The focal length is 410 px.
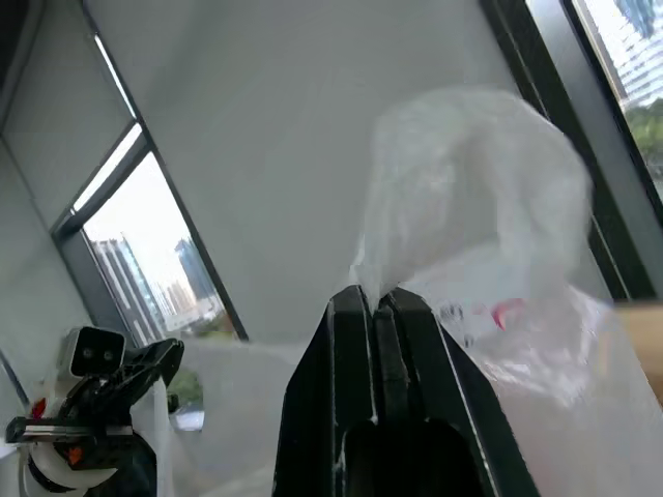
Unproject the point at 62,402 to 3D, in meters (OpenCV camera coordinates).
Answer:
(-0.184, 0.108, 0.282)

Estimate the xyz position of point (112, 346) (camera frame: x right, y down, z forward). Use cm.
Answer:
(-16.1, 7.4, 30.5)

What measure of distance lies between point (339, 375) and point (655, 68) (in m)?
0.937

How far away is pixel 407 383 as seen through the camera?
2.54 inches

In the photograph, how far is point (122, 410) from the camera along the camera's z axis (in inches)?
11.23

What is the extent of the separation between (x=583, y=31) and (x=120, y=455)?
94.7cm

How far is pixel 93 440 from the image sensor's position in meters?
0.279

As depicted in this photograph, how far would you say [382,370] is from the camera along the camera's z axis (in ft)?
0.222

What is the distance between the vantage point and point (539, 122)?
138mm

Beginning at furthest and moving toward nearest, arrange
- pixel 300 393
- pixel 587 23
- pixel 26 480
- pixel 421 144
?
pixel 587 23 → pixel 26 480 → pixel 421 144 → pixel 300 393

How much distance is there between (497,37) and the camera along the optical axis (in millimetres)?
770

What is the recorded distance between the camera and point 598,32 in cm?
73.8

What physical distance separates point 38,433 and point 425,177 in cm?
29.7

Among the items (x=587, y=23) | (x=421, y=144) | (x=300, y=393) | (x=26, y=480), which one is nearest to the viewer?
(x=300, y=393)

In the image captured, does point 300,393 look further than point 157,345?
No

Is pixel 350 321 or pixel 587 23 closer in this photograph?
pixel 350 321

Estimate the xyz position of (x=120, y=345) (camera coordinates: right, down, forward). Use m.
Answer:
(-0.157, 0.074, 0.310)

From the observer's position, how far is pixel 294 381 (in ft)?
0.230

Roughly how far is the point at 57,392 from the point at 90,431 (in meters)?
0.036

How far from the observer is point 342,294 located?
91 mm

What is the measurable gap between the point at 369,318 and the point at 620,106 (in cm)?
90.2

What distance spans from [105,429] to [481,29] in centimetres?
86.8

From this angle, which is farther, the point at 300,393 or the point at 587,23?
the point at 587,23
